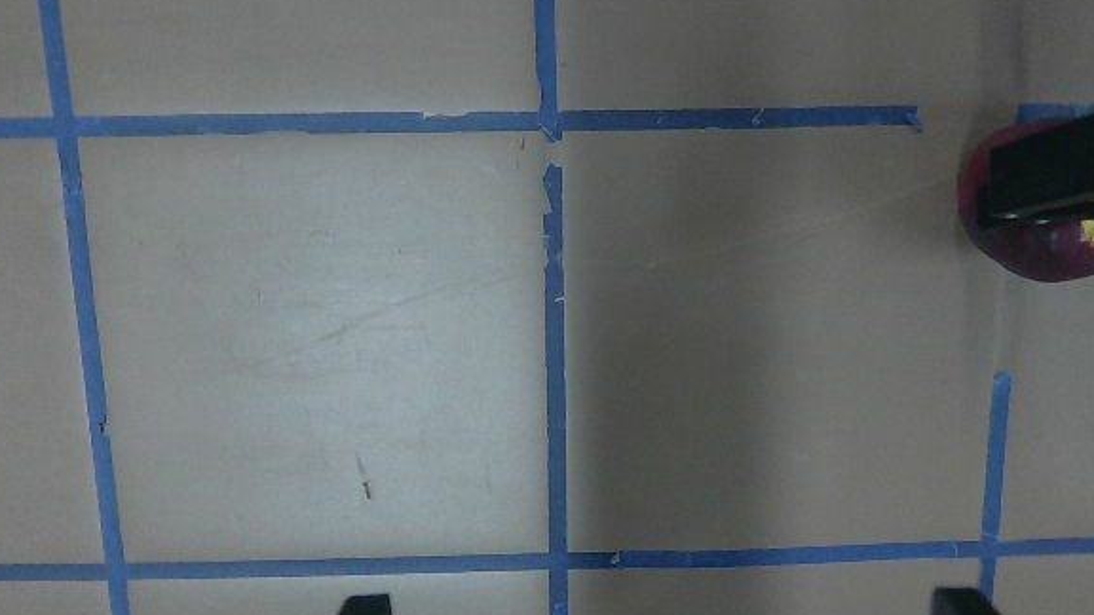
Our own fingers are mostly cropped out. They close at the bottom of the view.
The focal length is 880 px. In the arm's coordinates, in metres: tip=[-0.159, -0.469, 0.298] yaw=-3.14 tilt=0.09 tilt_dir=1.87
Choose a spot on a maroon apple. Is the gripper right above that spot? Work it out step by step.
Maroon apple: at (1049, 238)
Where the gripper would land: (597, 296)
Gap right in the image ≈ 0.198 m
Gap up in the image ≈ 0.036 m
Image right, in the arm's axes = (cos(yaw), sin(yaw)) = (cos(-3.14), sin(-3.14)) = (-1.000, -0.002)
Image up, in the arm's axes = (-sin(yaw), cos(yaw)) = (0.002, -1.000)
Move = gap right × image right + gap up × image up = 0.198 × (-1.000, -0.002) + 0.036 × (0.002, -1.000) = (-0.198, -0.036) m
New position = tip + move = (-0.159, -0.469) + (-0.198, -0.036) = (-0.357, -0.505) m
Length of the move = √((-0.198)² + (-0.036)²) = 0.201 m
Lined up (within 0.02 m)? 0.201 ≥ 0.02, so no
